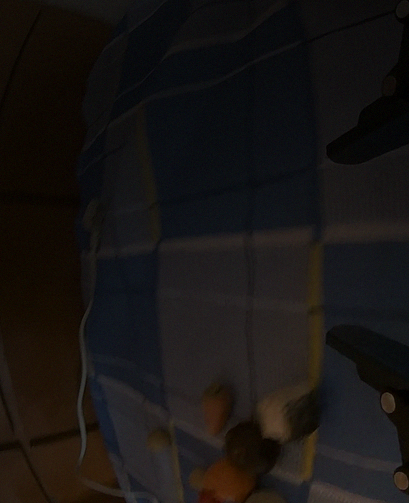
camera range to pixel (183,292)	23.6 centimeters.
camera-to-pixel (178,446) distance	25.5 centimeters.
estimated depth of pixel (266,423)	14.0 centimeters.
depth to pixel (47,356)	39.3 centimeters.
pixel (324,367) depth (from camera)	14.4 centimeters.
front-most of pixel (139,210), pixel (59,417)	Pixel (139,210).
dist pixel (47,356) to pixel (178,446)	26.2 centimeters.
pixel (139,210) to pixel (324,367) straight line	20.4 centimeters.
